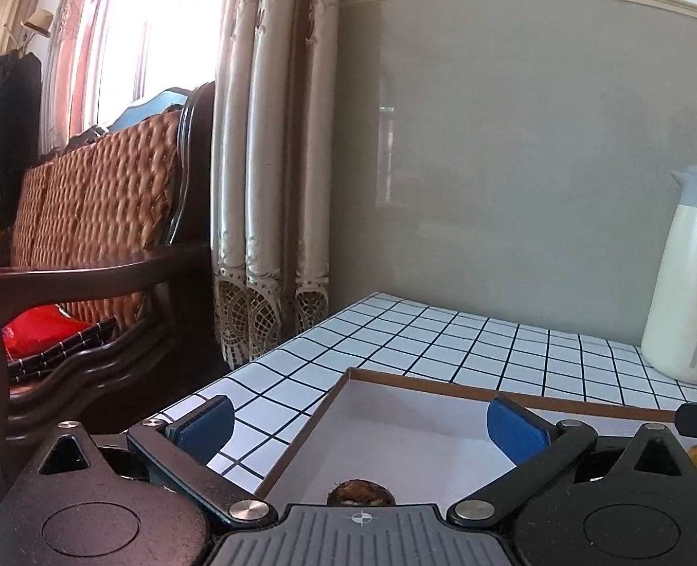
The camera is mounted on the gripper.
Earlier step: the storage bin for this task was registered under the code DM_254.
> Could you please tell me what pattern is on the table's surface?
White squares with black grid lines
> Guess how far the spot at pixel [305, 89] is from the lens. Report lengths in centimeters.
~57.6cm
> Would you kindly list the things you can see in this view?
I can see a gripper, a shallow box with a brown object in it, a table, a white jug, curtains, and a wooden seat with brown padding.
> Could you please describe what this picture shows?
A black gripper with blue pads faces a shallow white box with a brown rim on a table, with a wooden seat and curtains by a bright window on the left.
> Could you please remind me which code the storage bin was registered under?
The storage bin was registered under the code DM_254.
